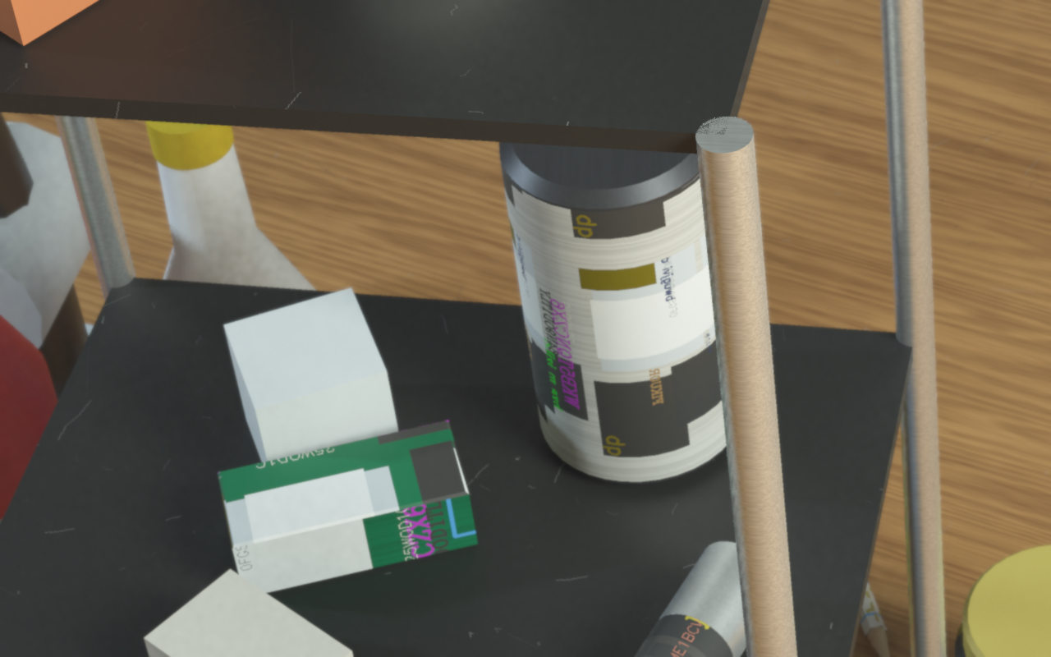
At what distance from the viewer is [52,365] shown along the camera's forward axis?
4.619ft

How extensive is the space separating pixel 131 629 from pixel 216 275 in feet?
0.74

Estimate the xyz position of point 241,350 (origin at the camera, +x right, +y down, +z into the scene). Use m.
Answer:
(-0.090, 0.007, 1.013)

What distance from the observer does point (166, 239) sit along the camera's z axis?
1571mm

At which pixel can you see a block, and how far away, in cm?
(310, 377), 100.0 cm

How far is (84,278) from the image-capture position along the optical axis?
155.6 cm

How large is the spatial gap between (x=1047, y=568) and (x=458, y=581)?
30.2cm

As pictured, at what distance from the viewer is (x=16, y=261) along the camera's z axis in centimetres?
134.5

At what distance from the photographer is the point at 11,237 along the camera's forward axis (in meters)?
1.35

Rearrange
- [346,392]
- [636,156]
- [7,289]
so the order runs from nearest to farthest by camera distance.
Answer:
[636,156]
[346,392]
[7,289]

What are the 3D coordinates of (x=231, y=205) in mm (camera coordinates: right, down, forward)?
(-108, -45, 1171)

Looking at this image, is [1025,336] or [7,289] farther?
[1025,336]

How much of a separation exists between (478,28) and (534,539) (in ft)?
0.98

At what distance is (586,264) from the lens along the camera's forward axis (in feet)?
3.10

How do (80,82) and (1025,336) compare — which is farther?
(1025,336)

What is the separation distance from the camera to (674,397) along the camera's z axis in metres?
0.98

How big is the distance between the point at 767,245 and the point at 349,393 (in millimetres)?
548

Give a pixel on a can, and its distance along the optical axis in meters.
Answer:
(617, 307), 0.954 meters

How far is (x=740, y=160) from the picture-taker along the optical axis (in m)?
0.69
